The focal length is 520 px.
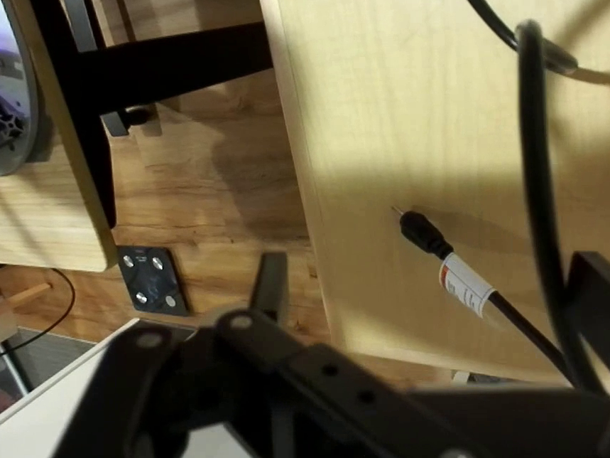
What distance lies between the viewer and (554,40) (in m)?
0.322

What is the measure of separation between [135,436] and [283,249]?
1516mm

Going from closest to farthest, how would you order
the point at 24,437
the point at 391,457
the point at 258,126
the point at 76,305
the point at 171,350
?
the point at 391,457, the point at 171,350, the point at 258,126, the point at 24,437, the point at 76,305

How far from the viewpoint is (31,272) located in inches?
95.82

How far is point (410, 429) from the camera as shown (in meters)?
0.075

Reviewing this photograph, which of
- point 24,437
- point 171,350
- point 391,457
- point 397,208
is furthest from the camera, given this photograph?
point 24,437

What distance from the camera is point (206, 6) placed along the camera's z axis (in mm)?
1368

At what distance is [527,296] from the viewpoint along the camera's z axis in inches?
15.93

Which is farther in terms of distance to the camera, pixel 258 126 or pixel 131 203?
pixel 131 203

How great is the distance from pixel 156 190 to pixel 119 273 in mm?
498

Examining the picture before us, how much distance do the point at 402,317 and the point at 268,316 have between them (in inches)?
14.56

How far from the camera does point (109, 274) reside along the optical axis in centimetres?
213.4

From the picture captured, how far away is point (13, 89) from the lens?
0.531 meters

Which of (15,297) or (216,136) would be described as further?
(15,297)

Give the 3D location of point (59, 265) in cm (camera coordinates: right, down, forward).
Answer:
(-29.3, 4.4, 64.2)

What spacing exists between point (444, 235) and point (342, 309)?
0.455 feet

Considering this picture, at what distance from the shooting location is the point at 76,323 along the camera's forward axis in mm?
2435

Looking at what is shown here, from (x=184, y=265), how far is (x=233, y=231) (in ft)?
0.980

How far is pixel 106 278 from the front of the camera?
2.156 metres

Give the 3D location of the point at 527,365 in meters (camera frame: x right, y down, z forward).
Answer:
(0.188, 0.115, 0.431)

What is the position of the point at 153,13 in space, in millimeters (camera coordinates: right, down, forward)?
(-419, -598, 1465)

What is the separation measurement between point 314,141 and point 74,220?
306mm

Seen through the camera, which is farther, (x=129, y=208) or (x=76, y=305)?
(x=76, y=305)
